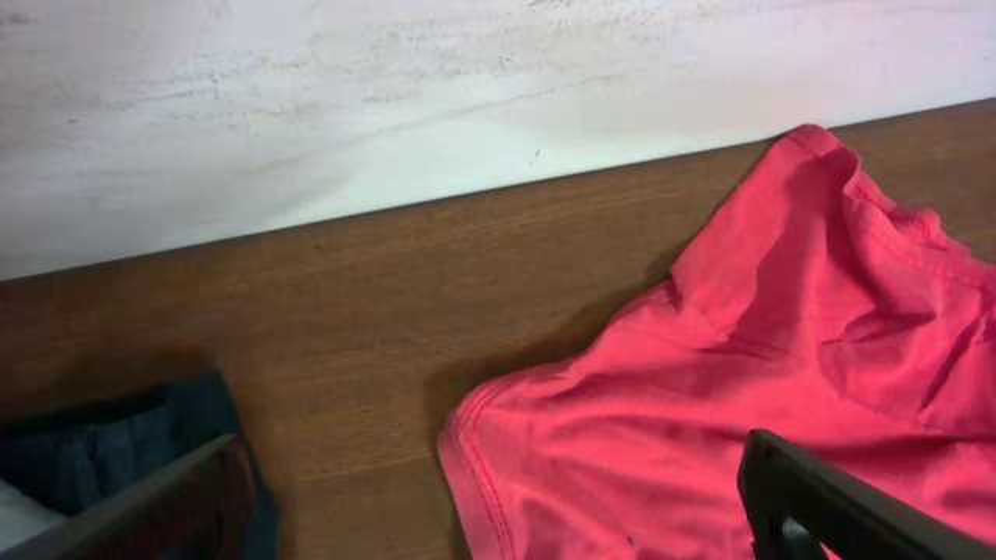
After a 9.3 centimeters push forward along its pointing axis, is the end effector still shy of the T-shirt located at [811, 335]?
Yep
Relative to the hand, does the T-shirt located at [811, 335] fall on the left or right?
Right
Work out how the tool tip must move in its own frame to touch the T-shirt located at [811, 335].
Right: 17.7 centimeters; down: 8.0 centimeters; forward: 17.1 centimeters
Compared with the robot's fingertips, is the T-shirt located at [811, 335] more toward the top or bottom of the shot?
Top
